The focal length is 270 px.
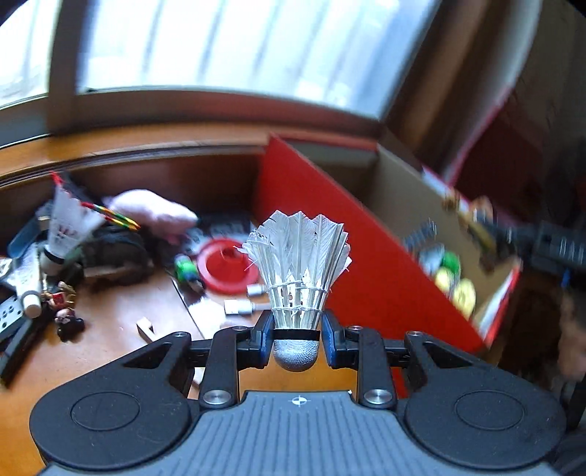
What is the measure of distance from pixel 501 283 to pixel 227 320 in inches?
15.23

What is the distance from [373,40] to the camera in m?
0.573

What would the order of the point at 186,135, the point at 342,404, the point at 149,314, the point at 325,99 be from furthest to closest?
the point at 325,99
the point at 186,135
the point at 149,314
the point at 342,404

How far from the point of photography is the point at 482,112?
0.544m

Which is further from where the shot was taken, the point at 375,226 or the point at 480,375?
the point at 375,226

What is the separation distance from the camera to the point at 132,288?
0.234 metres

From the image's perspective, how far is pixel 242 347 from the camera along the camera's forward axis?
99 mm

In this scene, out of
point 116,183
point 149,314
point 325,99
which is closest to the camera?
point 149,314

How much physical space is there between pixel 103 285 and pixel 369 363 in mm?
260

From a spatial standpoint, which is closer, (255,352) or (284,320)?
(255,352)

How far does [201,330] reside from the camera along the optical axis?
231 mm

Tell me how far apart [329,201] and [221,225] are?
5.65 inches

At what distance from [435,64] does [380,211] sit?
436 millimetres

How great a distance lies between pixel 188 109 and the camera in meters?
0.342

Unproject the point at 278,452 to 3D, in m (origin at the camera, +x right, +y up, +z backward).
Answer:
(-0.004, -0.040, -0.044)

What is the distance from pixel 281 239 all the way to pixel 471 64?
0.734 m

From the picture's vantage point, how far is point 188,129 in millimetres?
322

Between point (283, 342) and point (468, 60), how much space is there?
75.2 centimetres

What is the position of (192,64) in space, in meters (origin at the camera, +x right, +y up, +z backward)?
(-0.202, 0.350, -0.403)

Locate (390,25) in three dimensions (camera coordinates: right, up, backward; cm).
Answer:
(24.3, 60.3, -52.0)

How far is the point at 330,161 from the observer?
0.418m

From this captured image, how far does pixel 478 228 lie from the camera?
20.3 centimetres

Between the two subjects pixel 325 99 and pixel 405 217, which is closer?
pixel 405 217
